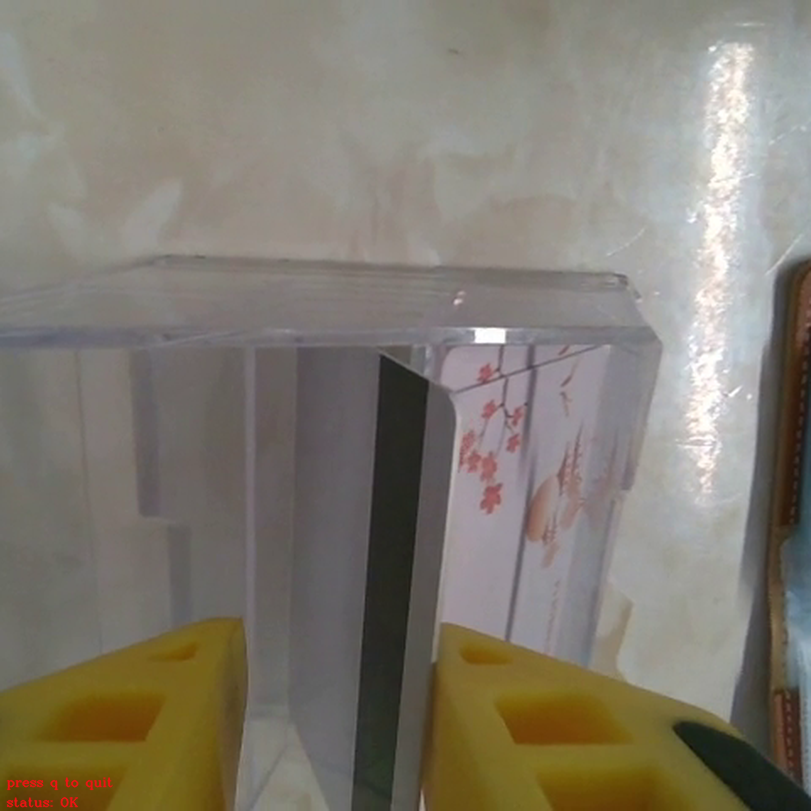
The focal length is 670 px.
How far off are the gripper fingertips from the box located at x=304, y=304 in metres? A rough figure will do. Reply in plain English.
Estimated at 0.06 meters.

